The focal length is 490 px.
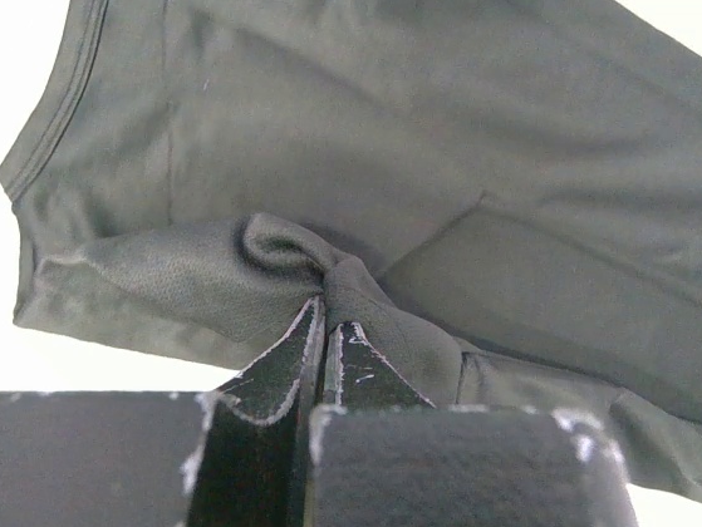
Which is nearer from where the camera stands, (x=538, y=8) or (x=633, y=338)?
(x=538, y=8)

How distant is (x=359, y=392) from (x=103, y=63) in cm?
20.4

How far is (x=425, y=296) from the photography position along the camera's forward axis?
27.0cm

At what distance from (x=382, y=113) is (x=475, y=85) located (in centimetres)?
4.9

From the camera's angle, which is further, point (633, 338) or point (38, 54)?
point (633, 338)

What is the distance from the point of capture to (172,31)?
21.3cm

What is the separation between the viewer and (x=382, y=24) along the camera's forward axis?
0.742 feet

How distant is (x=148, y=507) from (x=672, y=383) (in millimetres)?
368

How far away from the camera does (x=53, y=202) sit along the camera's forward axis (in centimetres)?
22.5

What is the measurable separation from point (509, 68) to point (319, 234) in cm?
12.6

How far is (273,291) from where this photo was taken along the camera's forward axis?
163 mm

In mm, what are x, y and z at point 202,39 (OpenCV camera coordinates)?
(-66, -100, 216)

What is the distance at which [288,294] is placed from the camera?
0.164 meters

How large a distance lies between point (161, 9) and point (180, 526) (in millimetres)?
230

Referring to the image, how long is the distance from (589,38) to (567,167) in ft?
0.214

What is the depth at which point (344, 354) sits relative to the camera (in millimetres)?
99

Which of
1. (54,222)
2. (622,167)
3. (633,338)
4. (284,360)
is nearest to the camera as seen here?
(284,360)

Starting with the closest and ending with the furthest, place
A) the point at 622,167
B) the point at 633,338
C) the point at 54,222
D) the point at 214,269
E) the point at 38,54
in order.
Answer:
the point at 214,269 < the point at 38,54 < the point at 54,222 < the point at 622,167 < the point at 633,338

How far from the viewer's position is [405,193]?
0.251m

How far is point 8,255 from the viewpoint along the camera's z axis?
22.9 centimetres

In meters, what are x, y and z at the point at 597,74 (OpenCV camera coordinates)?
(0.127, -0.098, 0.250)

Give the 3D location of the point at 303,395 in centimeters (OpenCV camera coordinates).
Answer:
(-0.8, 2.1, 8.0)

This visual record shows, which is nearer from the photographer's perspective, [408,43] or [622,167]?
[408,43]
